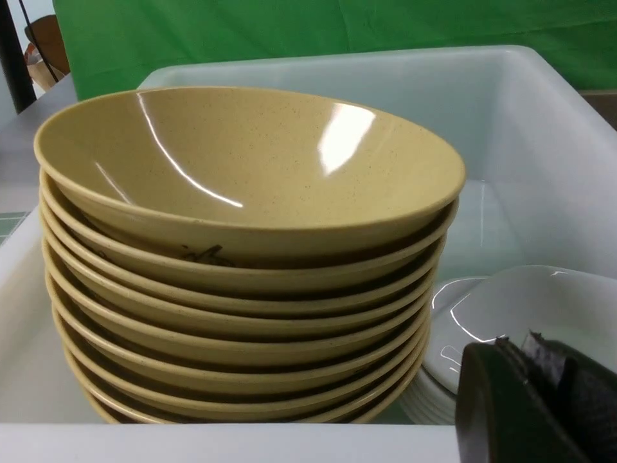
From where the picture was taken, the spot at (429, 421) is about 345 millimeters away.
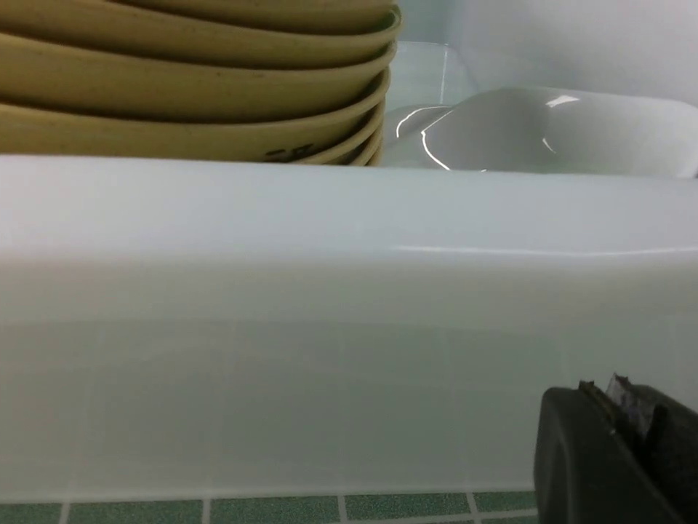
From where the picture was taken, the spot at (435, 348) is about 145 millimeters away.
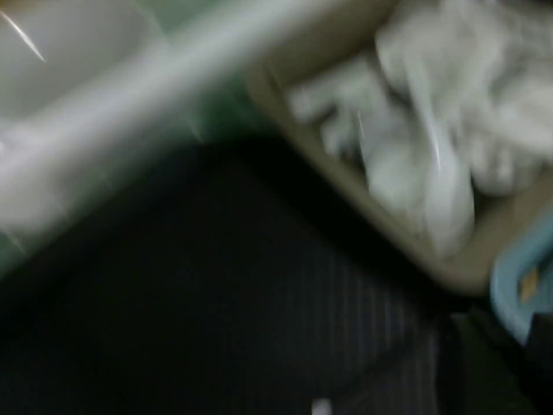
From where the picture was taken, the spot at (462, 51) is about 389 millimeters away.
